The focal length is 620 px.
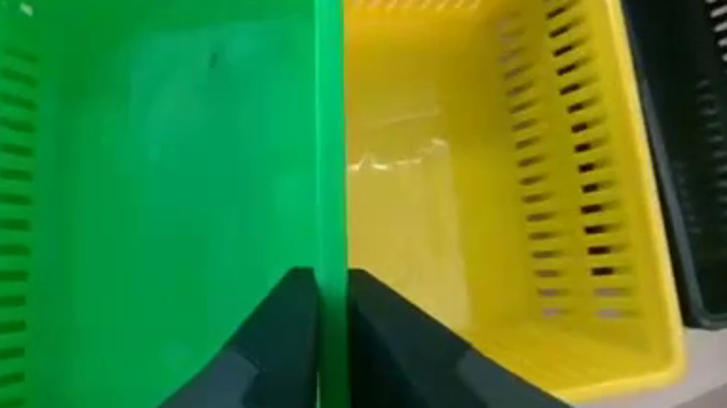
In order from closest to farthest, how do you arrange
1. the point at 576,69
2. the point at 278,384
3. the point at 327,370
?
the point at 278,384
the point at 327,370
the point at 576,69

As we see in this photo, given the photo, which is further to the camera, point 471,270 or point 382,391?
point 471,270

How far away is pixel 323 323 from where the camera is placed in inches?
3.61

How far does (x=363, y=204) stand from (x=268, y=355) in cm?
16.3

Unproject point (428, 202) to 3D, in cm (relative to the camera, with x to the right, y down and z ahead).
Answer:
(2.4, -0.1, 24.1)

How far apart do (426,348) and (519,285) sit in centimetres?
17.9

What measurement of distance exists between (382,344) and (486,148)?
7.18 inches

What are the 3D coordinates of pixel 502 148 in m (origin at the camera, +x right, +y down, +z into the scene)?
(0.053, -0.022, 0.251)

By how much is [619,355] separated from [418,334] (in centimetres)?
15.2

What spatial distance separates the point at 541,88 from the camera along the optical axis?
0.772 ft

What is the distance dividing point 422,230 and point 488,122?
0.051 meters

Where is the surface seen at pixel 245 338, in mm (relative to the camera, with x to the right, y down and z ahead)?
(-15, 17, 76)

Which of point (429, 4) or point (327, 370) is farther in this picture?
point (429, 4)

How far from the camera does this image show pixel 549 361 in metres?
0.209

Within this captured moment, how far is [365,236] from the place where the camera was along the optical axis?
0.758 feet

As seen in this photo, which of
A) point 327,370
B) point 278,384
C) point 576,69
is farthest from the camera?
point 576,69

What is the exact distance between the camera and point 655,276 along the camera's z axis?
0.206 m

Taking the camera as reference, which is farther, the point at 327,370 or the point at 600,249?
the point at 600,249

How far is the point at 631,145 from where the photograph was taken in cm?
20.8

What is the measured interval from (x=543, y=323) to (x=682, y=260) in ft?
0.164

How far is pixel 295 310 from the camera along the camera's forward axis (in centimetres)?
8.5

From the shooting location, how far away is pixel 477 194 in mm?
247

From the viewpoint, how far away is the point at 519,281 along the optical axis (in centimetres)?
24.7
